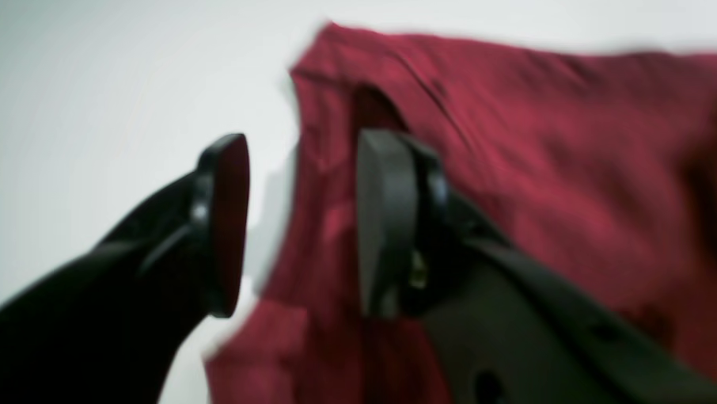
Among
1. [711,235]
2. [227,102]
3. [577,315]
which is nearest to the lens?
[577,315]

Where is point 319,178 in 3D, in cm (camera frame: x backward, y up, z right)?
(-20.7, 1.1, -1.9)

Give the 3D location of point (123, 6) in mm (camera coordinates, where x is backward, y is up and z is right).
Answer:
(-274, 132, -160)

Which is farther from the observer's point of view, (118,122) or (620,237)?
(118,122)

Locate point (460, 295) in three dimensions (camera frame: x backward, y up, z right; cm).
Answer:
(-8.3, -1.7, 1.9)

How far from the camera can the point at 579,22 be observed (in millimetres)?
185

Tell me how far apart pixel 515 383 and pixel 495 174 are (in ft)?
0.401

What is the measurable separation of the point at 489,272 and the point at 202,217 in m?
0.053

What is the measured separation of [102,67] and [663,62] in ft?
0.999

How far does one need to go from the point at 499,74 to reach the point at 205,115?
0.155m

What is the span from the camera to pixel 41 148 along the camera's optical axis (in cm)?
27.7

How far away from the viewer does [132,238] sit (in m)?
0.075

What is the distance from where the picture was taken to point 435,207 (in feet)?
0.284

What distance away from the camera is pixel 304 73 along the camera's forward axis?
8.67 inches

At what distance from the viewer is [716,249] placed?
0.521 ft

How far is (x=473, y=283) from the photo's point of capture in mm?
78

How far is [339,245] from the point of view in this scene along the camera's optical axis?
20.0cm

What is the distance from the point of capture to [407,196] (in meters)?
0.087

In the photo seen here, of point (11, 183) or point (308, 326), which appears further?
point (11, 183)

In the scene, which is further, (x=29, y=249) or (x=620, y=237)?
(x=29, y=249)

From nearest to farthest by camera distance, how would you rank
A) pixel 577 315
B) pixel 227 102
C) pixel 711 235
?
1. pixel 577 315
2. pixel 711 235
3. pixel 227 102

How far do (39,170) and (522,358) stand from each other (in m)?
0.323

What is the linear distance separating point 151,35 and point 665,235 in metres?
0.285
